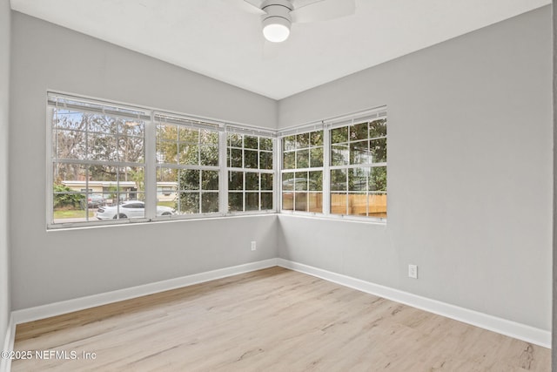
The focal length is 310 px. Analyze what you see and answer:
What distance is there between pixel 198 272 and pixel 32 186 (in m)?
1.96

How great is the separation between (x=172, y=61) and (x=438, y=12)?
8.99ft

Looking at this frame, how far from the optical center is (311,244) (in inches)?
167

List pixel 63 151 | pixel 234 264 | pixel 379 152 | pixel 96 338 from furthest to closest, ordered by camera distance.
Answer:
pixel 234 264 > pixel 379 152 > pixel 63 151 > pixel 96 338

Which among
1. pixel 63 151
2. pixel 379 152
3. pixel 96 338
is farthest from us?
pixel 379 152

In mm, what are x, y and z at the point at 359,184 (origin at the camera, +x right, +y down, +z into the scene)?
(1008, -22, 3781)

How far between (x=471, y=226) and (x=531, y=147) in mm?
788

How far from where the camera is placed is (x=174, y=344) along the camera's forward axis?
7.75 ft

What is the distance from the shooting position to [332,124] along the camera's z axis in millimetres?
4086

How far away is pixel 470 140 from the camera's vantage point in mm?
2752

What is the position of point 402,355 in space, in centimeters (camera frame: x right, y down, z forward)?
(91, 124, 224)

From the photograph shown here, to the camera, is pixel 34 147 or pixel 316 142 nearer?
pixel 34 147

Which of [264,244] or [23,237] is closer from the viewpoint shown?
[23,237]

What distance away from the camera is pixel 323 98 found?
4.09 meters

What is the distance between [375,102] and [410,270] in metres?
1.88

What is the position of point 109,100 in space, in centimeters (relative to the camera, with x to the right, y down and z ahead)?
(-177, -89, 319)

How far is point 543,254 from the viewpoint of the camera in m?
2.38

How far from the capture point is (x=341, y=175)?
4008 mm

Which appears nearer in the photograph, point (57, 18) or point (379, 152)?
point (57, 18)

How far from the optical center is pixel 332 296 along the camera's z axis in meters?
3.38

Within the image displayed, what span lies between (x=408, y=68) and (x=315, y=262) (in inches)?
103

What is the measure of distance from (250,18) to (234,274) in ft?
10.1

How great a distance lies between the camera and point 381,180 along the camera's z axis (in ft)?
11.6
